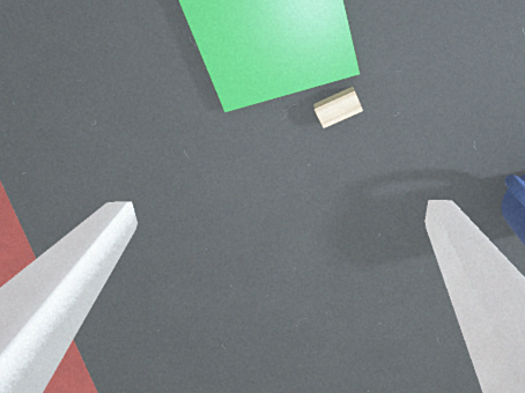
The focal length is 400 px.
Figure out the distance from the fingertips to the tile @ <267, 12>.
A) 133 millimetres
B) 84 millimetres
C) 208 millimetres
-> C) 208 millimetres
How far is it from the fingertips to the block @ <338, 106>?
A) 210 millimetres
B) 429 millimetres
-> A) 210 millimetres
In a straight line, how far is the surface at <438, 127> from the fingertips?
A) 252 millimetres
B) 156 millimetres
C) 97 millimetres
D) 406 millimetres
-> A) 252 millimetres
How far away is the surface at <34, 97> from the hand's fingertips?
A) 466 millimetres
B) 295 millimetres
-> B) 295 millimetres
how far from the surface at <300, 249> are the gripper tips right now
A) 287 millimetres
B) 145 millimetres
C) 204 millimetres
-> A) 287 millimetres
